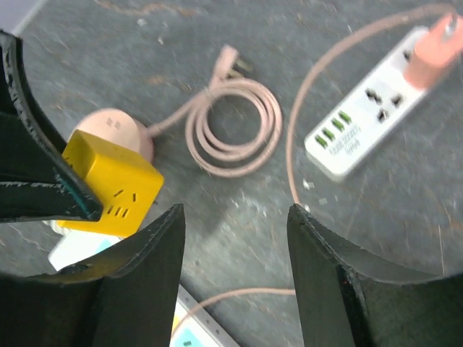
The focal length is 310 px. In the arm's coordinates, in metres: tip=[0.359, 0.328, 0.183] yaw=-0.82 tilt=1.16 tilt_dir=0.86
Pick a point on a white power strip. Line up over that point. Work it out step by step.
White power strip: at (382, 99)
Going straight down, the gripper lands at: (280, 234)
Gap right in the picture ≈ 0.101 m
Gap up in the picture ≈ 0.117 m
Picture right, in the arm's axes = (cos(yaw), sin(yaw)) = (cos(-0.82), sin(-0.82)) = (0.682, -0.731)
Picture up, in the arm's axes = (-sin(yaw), cos(yaw)) = (0.731, 0.682)
Move = gap right · picture right + gap up · picture up = 0.101 · (0.682, -0.731) + 0.117 · (0.731, 0.682) = (0.154, 0.006) m
Target = tip + move = (0.359, 0.328) + (0.154, 0.006) = (0.513, 0.334) m
Distance to move = √(0.154² + 0.006²) = 0.154 m
Lined up before moving (within 0.02 m)? 0.154 ≥ 0.02, so no
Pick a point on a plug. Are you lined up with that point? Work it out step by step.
Plug: at (440, 47)
Going straight down, the gripper lands at: (280, 234)
Gap right in the picture ≈ 0.136 m
Gap up in the picture ≈ 0.133 m
Picture right, in the arm's axes = (cos(yaw), sin(yaw)) = (cos(-0.82), sin(-0.82)) = (0.682, -0.731)
Picture up, in the arm's axes = (-sin(yaw), cos(yaw)) = (0.731, 0.682)
Move = gap right · picture right + gap up · picture up = 0.136 · (0.682, -0.731) + 0.133 · (0.731, 0.682) = (0.190, -0.009) m
Target = tip + move = (0.359, 0.328) + (0.190, -0.009) = (0.549, 0.319) m
Distance to move = √(0.190² + (-0.009)²) = 0.190 m
Lined up (within 0.02 m)? 0.190 ≥ 0.02, so no
